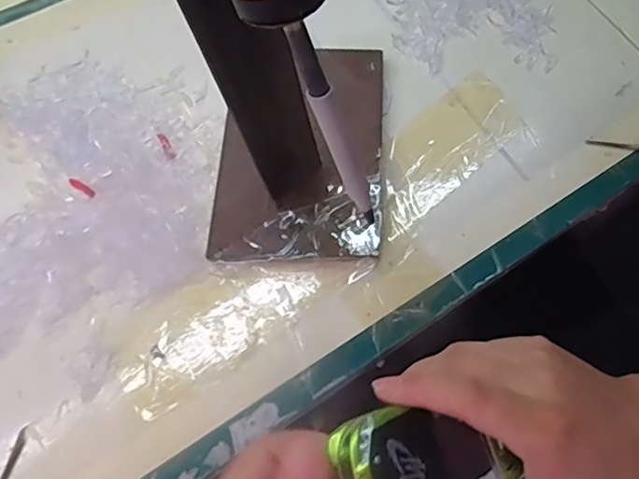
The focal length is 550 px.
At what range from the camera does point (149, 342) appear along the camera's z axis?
0.33 metres

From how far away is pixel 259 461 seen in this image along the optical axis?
21.5cm

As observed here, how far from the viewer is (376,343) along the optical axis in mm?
315

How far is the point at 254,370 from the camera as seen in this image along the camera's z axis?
0.32m

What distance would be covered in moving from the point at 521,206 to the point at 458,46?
0.13m

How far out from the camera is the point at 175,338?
1.085 ft

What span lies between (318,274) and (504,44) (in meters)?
0.21

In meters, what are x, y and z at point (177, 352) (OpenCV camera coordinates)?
(-0.075, 0.061, 0.328)

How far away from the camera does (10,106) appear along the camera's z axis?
0.39 metres

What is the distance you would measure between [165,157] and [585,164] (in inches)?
10.64

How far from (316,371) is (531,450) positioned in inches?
5.08

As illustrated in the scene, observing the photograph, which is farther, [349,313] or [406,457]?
[349,313]

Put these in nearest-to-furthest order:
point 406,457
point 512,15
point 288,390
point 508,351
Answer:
1. point 406,457
2. point 508,351
3. point 288,390
4. point 512,15

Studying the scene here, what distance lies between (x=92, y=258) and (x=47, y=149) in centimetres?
8.5

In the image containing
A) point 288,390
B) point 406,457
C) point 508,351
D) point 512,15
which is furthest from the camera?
point 512,15

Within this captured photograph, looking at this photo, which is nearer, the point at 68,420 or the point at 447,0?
the point at 68,420

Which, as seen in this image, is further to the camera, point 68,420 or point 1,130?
point 1,130

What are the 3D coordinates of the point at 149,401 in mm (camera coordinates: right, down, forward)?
(-87, 85, 319)

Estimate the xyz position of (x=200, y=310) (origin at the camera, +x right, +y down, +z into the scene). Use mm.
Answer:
(-65, 39, 334)

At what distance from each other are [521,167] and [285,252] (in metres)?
0.16

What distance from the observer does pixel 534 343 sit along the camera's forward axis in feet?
0.84

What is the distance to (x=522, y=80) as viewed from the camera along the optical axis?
13.99 inches

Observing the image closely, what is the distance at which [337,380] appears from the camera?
311mm
